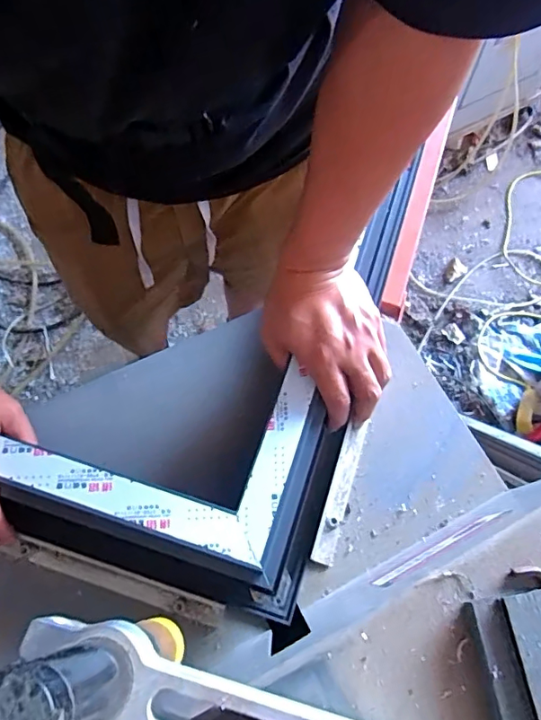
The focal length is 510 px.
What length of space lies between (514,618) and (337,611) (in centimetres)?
23.0

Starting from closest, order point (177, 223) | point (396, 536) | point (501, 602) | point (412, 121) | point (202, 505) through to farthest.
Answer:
1. point (501, 602)
2. point (412, 121)
3. point (202, 505)
4. point (396, 536)
5. point (177, 223)

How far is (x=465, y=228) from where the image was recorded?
61.65 inches

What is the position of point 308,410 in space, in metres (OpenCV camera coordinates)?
(0.036, 0.047, 0.468)

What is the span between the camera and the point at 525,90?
159.2 centimetres

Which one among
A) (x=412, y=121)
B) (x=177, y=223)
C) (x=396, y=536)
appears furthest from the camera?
(x=177, y=223)

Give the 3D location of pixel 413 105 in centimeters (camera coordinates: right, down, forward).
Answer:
(9.4, -16.6, 32.0)

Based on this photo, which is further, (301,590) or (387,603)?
(301,590)

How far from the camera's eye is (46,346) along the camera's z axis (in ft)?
4.623

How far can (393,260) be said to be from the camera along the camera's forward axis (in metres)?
0.597

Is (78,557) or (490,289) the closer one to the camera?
(78,557)

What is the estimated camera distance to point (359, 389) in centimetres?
46.8

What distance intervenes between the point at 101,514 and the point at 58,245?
0.395 metres

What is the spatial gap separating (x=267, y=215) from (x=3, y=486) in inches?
16.11

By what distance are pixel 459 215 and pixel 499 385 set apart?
22.66 inches

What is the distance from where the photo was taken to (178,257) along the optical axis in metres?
0.669

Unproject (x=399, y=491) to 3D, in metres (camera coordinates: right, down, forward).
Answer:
(0.129, 0.131, 0.500)

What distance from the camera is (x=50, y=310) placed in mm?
1452

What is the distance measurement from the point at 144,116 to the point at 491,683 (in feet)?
1.336

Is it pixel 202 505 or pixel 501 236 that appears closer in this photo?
pixel 202 505

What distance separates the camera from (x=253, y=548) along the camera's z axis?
0.422m

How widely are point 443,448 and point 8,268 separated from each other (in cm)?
140.6

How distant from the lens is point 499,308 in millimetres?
1433
